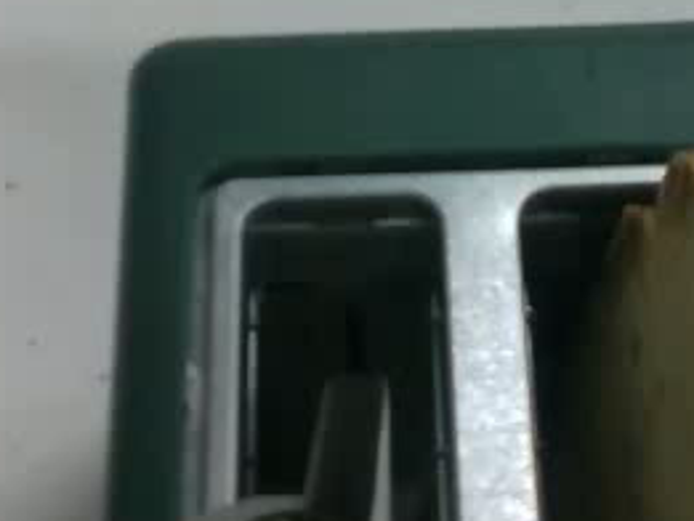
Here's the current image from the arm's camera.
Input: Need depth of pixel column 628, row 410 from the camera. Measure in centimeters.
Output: I'd estimate 27.1 centimeters.
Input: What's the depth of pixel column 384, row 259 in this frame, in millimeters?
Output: Close to 299 millimeters.
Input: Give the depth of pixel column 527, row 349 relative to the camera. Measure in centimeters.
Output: Roughly 27.3 centimeters.
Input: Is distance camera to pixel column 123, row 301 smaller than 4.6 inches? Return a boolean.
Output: false
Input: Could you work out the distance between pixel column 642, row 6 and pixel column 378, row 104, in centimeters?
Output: roughly 22.7 centimeters
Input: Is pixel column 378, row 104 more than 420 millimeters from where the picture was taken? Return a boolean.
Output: false
